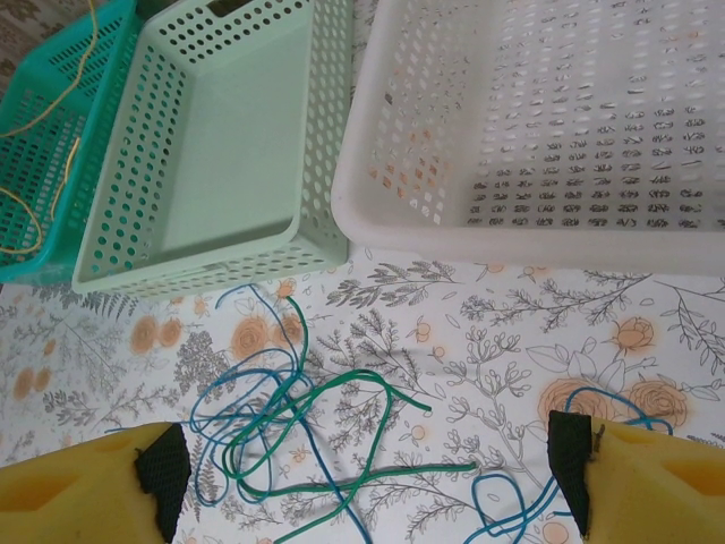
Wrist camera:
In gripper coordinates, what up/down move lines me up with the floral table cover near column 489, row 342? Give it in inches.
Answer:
For the arm to point straight at the floral table cover near column 489, row 342, its up/down shift in the end effector's frame is 3.6 in down.
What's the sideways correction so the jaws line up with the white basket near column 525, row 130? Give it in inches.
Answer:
For the white basket near column 525, row 130: 4.6 in to the right.
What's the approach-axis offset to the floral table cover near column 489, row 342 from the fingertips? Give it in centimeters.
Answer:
Still 17.2 cm.
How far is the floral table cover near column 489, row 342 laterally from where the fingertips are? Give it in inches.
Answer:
Roughly 3.2 in to the right for the floral table cover near column 489, row 342.
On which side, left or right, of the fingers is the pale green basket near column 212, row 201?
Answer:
Left, judging by the image.
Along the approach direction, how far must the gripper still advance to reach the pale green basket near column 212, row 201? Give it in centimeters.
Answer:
I'd say 39.2 cm.
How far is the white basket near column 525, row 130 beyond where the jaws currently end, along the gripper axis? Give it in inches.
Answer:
10.4 in.
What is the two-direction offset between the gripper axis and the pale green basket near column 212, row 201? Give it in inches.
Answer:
In the tool frame, pointing the fingers straight at the pale green basket near column 212, row 201 calls for a shift of 6.4 in to the left and 2.3 in down.
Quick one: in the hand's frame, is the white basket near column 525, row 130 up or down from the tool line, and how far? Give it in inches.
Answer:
In the gripper's frame, the vertical correction needed to align with the white basket near column 525, row 130 is 1.1 in up.
